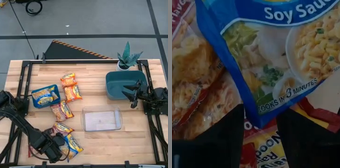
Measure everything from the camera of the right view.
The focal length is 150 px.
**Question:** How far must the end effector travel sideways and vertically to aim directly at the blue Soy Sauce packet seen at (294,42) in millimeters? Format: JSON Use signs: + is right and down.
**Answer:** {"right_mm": 19, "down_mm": -49}

